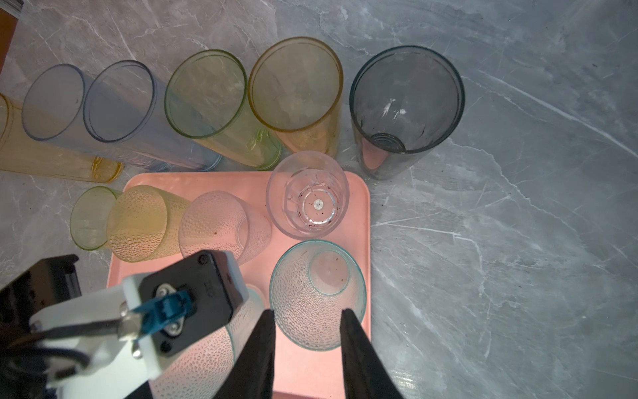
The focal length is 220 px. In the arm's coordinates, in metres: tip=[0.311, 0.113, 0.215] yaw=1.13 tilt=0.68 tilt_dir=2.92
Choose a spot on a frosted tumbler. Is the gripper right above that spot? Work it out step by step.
Frosted tumbler: pixel (317, 284)
Spot straight below the gripper: (333, 285)
Gap right in the image ≈ -0.013 m
Gap up in the image ≈ -0.001 m
Image right, in the arm's axes = (cos(yaw), sin(yaw)) = (cos(1.13), sin(1.13)) = (0.427, 0.904)
Image up, in the arm's axes = (-sin(yaw), cos(yaw)) = (-0.904, 0.427)
Move = gap right · image right + gap up · image up = -0.013 · (0.427, 0.904) + (-0.001) · (-0.904, 0.427) = (-0.005, -0.012) m
Goal = tip + move = (0.311, 0.113) + (-0.005, -0.012) = (0.306, 0.101) m
Length of the move = √((-0.005)² + (-0.012)²) = 0.013 m
Lined up (within 0.02 m)? 0.013 < 0.02, so yes
